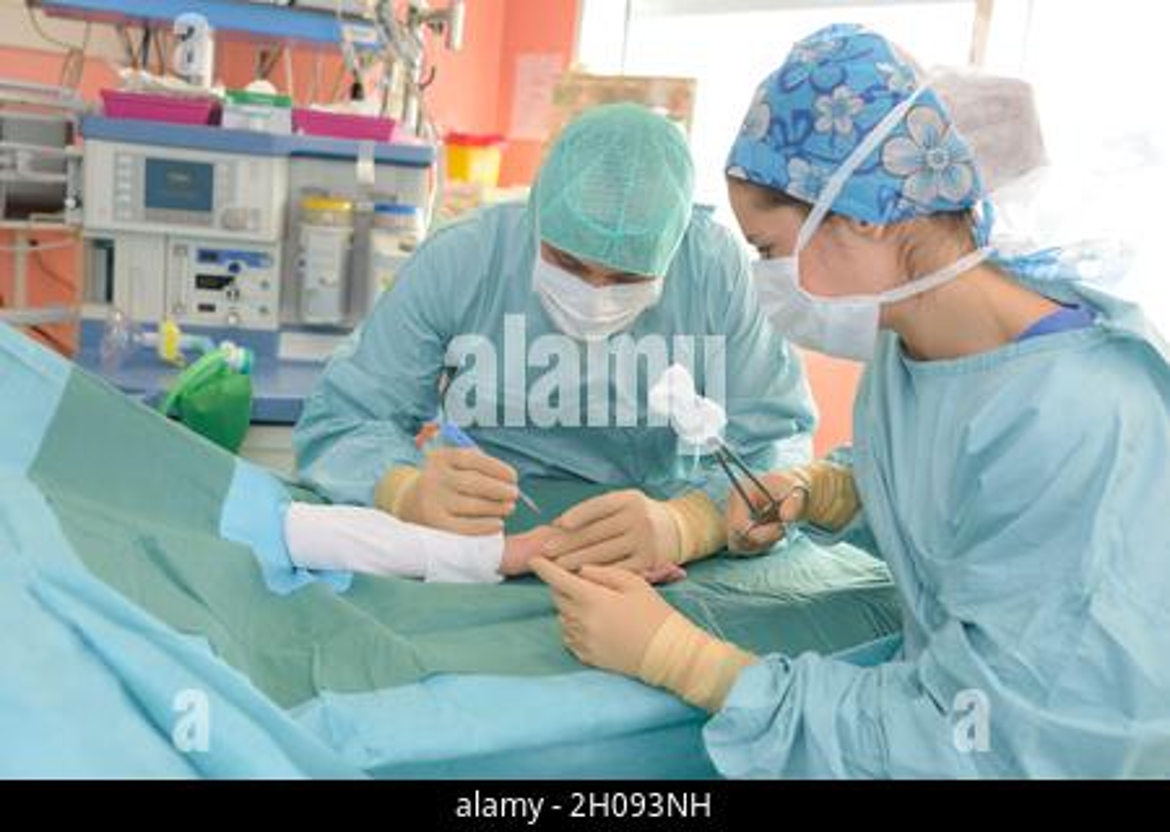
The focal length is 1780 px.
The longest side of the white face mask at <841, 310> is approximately 1 foot.
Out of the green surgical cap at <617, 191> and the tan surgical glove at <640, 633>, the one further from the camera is the green surgical cap.
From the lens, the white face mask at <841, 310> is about 6 feet away.
